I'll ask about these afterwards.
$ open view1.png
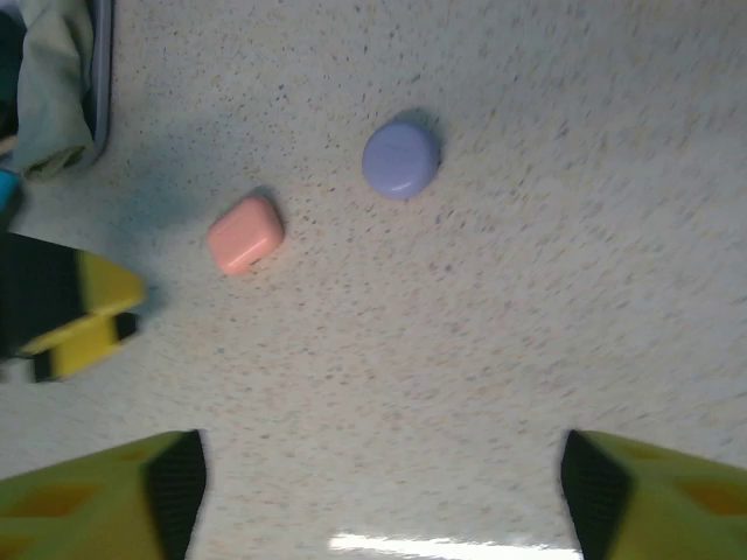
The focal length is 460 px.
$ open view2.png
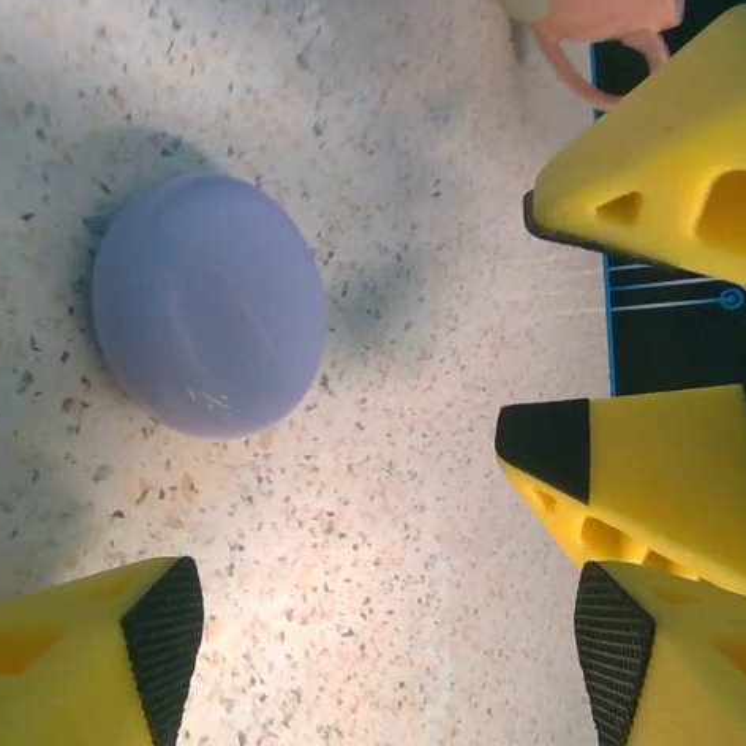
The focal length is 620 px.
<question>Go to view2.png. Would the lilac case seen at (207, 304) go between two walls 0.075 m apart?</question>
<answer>yes</answer>
